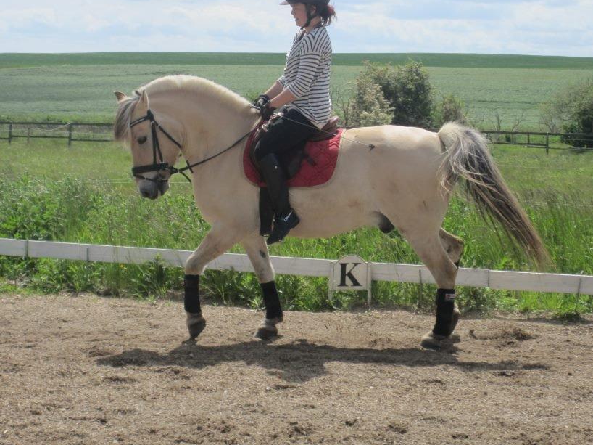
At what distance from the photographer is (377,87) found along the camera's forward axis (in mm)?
38606

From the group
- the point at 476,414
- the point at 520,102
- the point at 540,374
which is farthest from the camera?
the point at 520,102

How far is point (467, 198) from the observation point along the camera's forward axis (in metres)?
6.62

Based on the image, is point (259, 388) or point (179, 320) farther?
point (179, 320)

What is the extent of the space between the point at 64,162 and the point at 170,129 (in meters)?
24.7

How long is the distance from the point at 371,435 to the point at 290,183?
8.74 feet

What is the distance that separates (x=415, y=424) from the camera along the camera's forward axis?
4590mm

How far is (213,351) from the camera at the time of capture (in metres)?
6.41

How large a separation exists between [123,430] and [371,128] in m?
3.34

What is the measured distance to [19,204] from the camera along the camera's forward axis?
1062 centimetres

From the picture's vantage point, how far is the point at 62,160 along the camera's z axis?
31075 millimetres

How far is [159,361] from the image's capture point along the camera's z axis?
6083 mm

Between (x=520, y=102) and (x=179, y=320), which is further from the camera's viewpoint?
(x=520, y=102)

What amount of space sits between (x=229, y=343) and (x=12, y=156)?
27.7 meters

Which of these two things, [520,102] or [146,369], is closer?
[146,369]

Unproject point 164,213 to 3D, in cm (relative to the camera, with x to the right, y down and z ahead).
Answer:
(-170, -11, 1037)

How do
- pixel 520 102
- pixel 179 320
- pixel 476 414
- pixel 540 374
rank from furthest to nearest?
pixel 520 102 > pixel 179 320 > pixel 540 374 > pixel 476 414

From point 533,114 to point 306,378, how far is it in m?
60.6

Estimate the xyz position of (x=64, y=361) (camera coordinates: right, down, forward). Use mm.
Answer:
(-1726, 1037, 5983)

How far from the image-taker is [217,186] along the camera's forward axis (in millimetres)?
6639

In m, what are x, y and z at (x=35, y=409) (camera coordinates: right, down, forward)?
(-1.56, 1.11, 4.78)

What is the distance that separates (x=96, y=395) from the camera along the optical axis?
511 cm

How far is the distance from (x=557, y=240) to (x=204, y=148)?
4.50 meters
